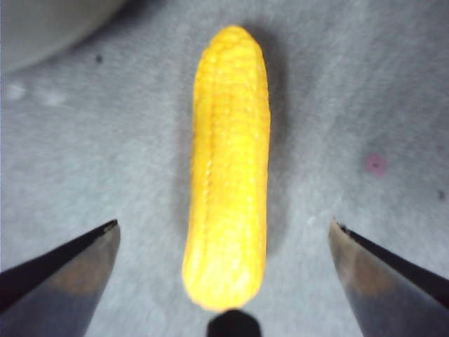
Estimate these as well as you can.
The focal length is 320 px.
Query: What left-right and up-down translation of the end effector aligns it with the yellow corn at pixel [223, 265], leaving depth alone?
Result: left: 0.4 centimeters, down: 1.8 centimeters
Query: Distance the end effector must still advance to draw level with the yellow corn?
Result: 1.0 centimeters
